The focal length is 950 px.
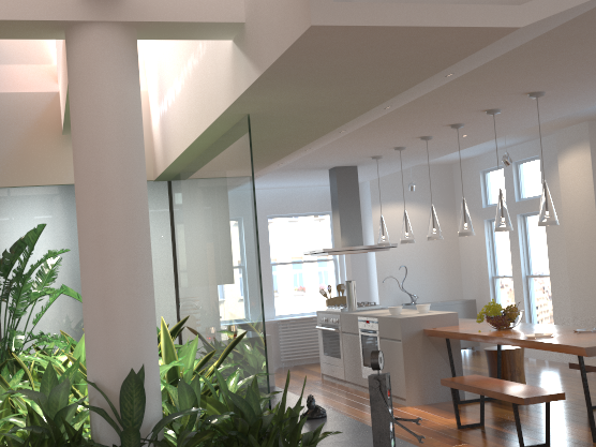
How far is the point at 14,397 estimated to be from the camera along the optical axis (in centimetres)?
558

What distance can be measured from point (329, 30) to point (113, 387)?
192 centimetres

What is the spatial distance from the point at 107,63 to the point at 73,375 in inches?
59.0

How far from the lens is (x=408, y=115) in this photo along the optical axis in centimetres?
757

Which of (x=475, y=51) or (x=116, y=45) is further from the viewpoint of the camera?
(x=116, y=45)

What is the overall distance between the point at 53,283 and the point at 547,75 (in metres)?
4.71

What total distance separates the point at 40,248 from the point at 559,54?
4.99m

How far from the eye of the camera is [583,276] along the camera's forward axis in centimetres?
1028

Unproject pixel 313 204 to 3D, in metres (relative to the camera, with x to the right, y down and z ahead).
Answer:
(0.23, -0.28, 13.82)

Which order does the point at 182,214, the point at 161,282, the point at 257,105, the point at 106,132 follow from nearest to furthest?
the point at 106,132 → the point at 257,105 → the point at 182,214 → the point at 161,282

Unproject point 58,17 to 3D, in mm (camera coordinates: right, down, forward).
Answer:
(-1077, -931, 4409)

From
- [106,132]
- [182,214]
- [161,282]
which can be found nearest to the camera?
[106,132]

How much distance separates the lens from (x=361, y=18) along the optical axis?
3.58 metres

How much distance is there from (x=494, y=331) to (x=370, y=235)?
18.8ft

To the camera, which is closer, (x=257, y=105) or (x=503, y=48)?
(x=503, y=48)

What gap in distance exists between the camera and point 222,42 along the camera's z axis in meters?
5.22

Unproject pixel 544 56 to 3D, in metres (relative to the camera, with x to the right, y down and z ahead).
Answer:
(1.48, -1.01, 5.60)

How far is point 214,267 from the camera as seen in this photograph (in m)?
6.77

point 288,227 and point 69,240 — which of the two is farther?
point 288,227

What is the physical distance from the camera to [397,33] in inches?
147

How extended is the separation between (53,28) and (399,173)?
30.9 feet

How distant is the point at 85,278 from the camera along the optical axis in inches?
176

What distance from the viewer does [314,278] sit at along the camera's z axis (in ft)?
45.5
